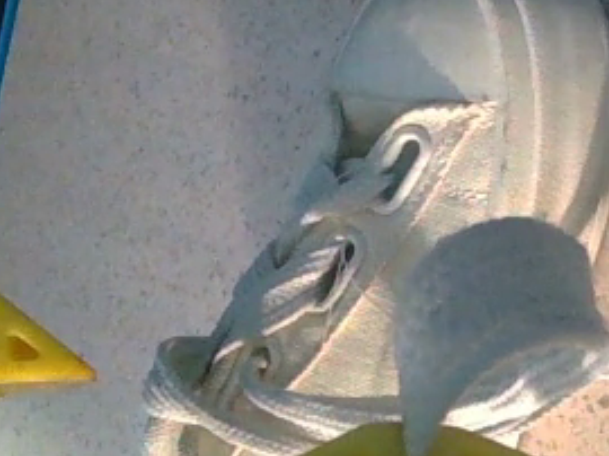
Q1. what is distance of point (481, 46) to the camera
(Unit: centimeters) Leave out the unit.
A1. 21.7

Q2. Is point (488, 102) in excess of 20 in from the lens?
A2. no

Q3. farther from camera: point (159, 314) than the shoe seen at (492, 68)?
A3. yes

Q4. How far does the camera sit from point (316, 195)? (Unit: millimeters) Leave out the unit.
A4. 241

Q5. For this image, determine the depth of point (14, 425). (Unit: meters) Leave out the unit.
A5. 0.555

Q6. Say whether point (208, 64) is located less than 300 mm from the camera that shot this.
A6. no

